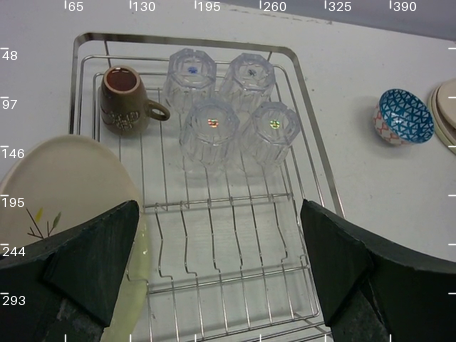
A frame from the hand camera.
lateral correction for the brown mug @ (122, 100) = left
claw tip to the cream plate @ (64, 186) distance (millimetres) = 164
